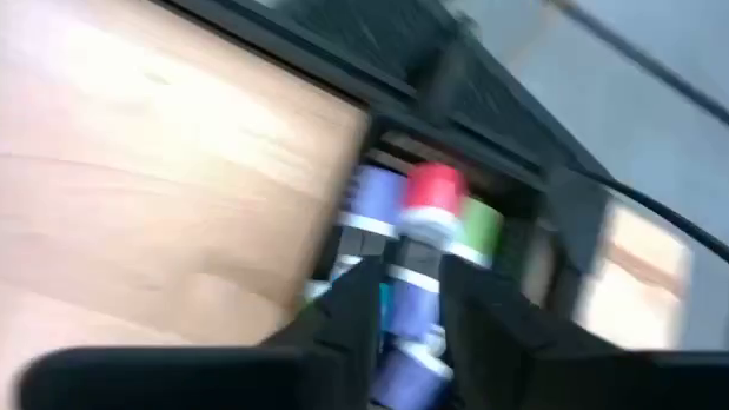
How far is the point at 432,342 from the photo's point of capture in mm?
192

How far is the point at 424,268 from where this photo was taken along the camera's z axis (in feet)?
0.63

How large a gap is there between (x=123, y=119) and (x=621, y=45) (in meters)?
1.69

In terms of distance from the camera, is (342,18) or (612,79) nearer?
(342,18)

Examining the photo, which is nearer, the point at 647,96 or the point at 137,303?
the point at 137,303

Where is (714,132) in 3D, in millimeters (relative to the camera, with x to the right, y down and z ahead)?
(1371, -284, 1455)

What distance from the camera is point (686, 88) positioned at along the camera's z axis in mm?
1460

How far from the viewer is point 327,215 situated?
224 mm

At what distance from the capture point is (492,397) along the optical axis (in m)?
0.07

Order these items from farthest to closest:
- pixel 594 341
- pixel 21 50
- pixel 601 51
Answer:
pixel 601 51 > pixel 21 50 > pixel 594 341

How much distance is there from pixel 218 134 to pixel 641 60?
1.72 metres

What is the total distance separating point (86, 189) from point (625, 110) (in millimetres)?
1619

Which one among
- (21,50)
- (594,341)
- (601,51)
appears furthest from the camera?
(601,51)

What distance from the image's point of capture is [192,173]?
0.20 metres

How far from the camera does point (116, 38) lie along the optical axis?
202 mm

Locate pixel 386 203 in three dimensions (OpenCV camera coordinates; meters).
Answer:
(0.012, -0.001, 0.196)

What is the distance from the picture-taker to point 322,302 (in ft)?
0.24

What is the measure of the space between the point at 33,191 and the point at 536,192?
256 mm

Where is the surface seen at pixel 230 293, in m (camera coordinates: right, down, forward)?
(-0.071, 0.047, 0.204)

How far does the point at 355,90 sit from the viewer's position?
0.22 m

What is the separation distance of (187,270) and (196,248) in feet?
0.04

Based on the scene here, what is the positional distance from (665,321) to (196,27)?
15.22 inches
